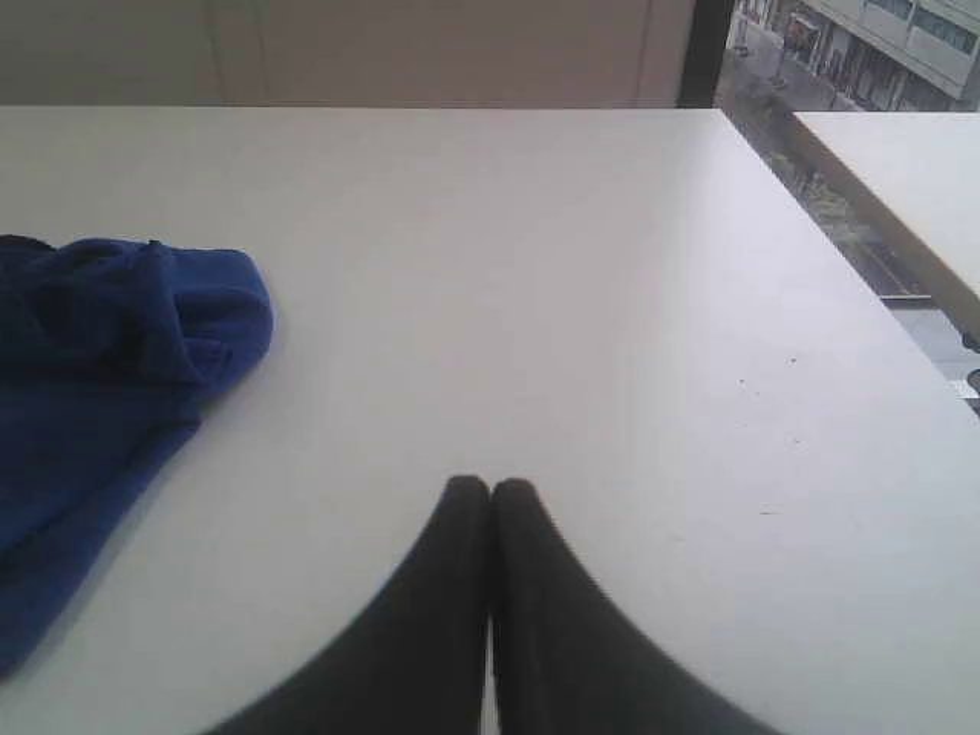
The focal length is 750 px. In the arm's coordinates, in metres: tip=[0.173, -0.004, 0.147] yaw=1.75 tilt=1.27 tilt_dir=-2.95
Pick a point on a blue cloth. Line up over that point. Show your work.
Blue cloth: pixel (124, 336)
Spot straight below the gripper: below the picture
Offset right in the picture: about -0.171 m
Offset up in the picture: about 0.210 m
Picture right, in the arm's axes = (cos(yaw), sin(yaw)) = (cos(1.75), sin(1.75)) = (-0.178, 0.984)
Picture up, in the arm's axes = (-sin(yaw), cos(yaw)) = (-0.984, -0.178)
Move = offset right * picture right + offset up * picture up = -0.171 * (-0.178, 0.984) + 0.210 * (-0.984, -0.178) = (-0.176, -0.206) m
Goal = tip + move = (0.173, -0.004) + (-0.176, -0.206) = (-0.003, -0.210) m
Distance to move = sqrt((-0.176)^2 + (-0.206)^2) = 0.271 m
Lined up already (within 0.02 m)? 0.271 >= 0.02, so no
